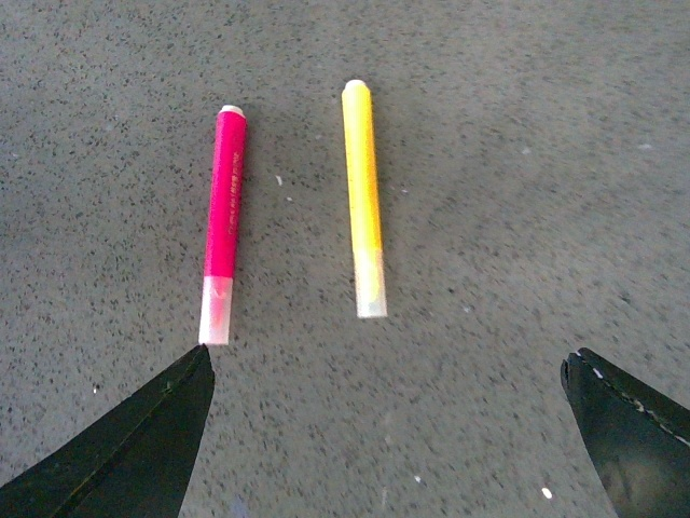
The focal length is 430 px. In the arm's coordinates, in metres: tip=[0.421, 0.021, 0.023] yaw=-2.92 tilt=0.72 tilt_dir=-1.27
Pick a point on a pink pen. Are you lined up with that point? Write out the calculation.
Pink pen: pixel (231, 123)
Where the gripper would land if lowered vertically: (375, 354)
Offset right in the image ≈ -0.079 m
Offset up in the image ≈ 0.123 m
Image right, in the arm's axes = (cos(yaw), sin(yaw)) = (cos(-2.92), sin(-2.92)) = (-0.976, -0.220)
Image up, in the arm's axes = (-sin(yaw), cos(yaw)) = (0.220, -0.976)
Move = offset right × image right + offset up × image up = -0.079 × (-0.976, -0.220) + 0.123 × (0.220, -0.976) = (0.104, -0.103) m
Target = tip + move = (0.421, 0.021) + (0.104, -0.103) = (0.525, -0.082) m
Length of the move = √(0.104² + (-0.103)²) = 0.146 m
Lined up (within 0.02 m)? 0.146 ≥ 0.02, so no
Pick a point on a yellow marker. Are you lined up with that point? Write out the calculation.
Yellow marker: pixel (368, 250)
Where the gripper would land if lowered vertically: (375, 354)
Offset right in the image ≈ -0.004 m
Offset up in the image ≈ 0.052 m
Image right, in the arm's axes = (cos(yaw), sin(yaw)) = (cos(-2.92), sin(-2.92)) = (-0.976, -0.220)
Image up, in the arm's axes = (-sin(yaw), cos(yaw)) = (0.220, -0.976)
Move = offset right × image right + offset up × image up = -0.004 × (-0.976, -0.220) + 0.052 × (0.220, -0.976) = (0.015, -0.050) m
Target = tip + move = (0.421, 0.021) + (0.015, -0.050) = (0.436, -0.029) m
Length of the move = √(0.015² + (-0.050)²) = 0.052 m
Lined up (within 0.02 m)? 0.052 ≥ 0.02, so no
